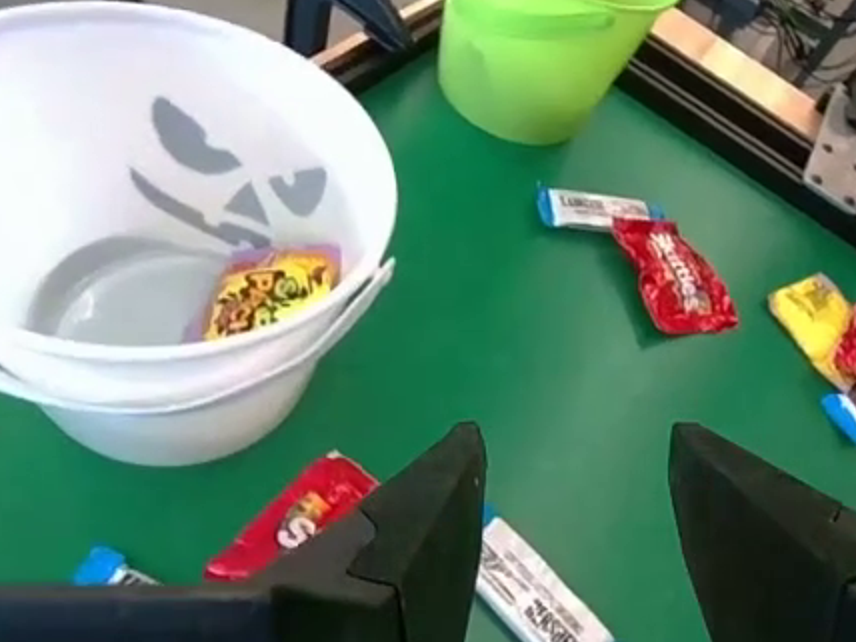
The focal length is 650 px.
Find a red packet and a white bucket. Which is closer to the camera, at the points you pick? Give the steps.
Red packet: at (679, 285), depth ≈ 40.3 cm
White bucket: at (119, 141), depth ≈ 25.7 cm
Comparison: 25.7 < 40.3
Closer: white bucket
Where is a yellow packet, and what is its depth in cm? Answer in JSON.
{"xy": [809, 305], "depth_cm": 44.4}
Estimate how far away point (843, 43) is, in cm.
245.0
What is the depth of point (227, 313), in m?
0.270
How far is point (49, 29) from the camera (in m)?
0.215
